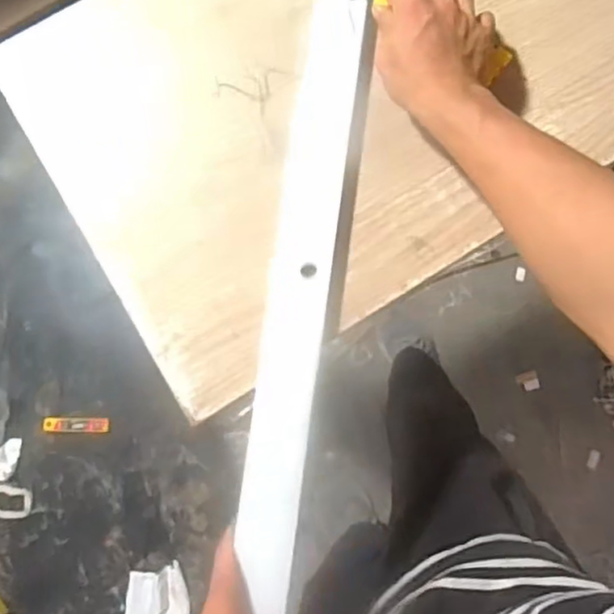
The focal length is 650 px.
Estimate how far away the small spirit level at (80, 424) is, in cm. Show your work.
Edges: (40, 425), (110, 426)
Actual size ≈ 14.4 cm
Apparent size = √((110 - 40)² + (426 - 425)²) = 70 px
Distance = focal length · actual size / apparent size = 650 · 14.4 / 70 = 133.7 cm
